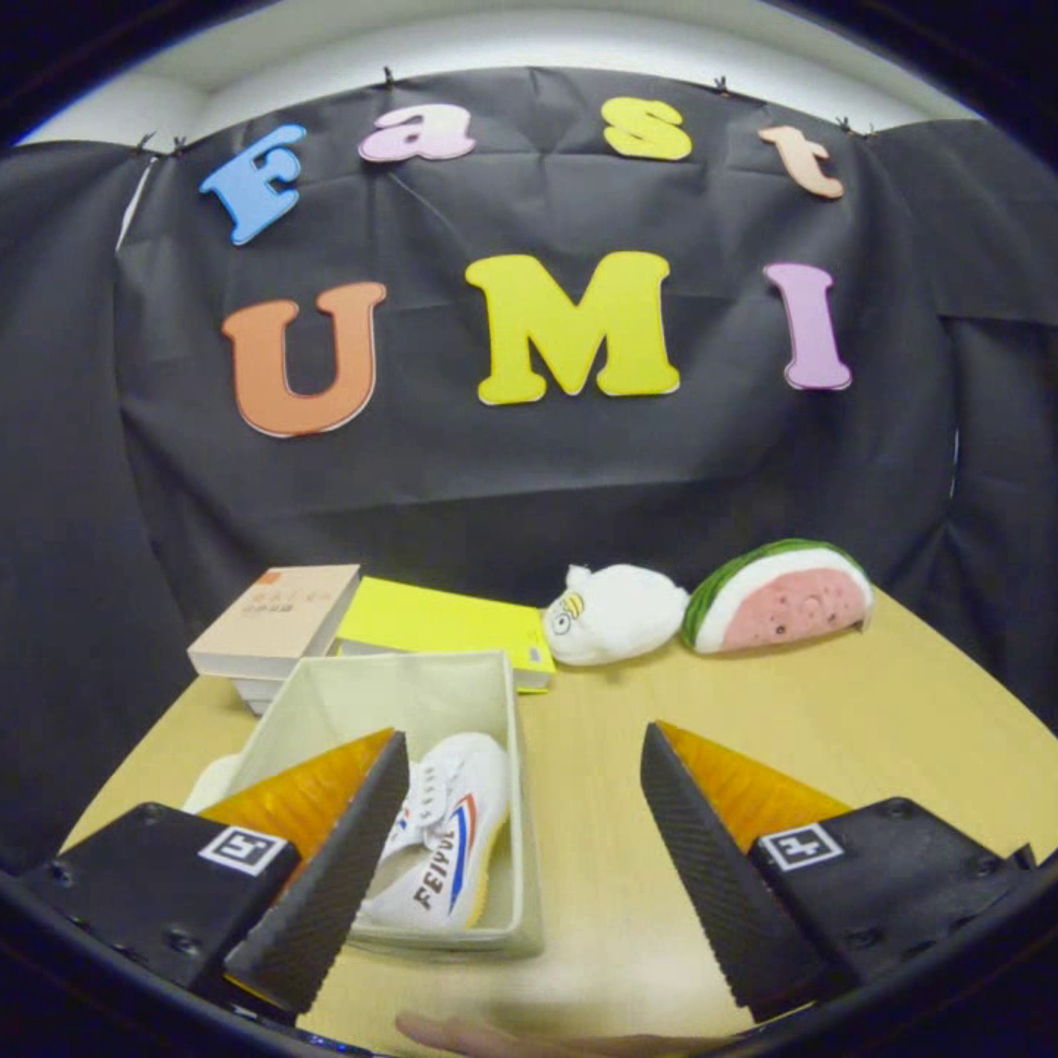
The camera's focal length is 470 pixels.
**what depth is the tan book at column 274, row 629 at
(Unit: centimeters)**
Roughly 47.5 centimeters.

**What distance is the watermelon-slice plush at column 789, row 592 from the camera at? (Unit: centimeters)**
Roughly 54.9 centimeters.

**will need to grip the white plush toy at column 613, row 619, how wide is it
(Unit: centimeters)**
Roughly 17.8 centimeters.

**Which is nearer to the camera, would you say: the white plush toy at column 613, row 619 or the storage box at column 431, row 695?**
The storage box.

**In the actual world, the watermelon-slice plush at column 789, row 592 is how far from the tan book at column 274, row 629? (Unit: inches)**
Roughly 25.0 inches.

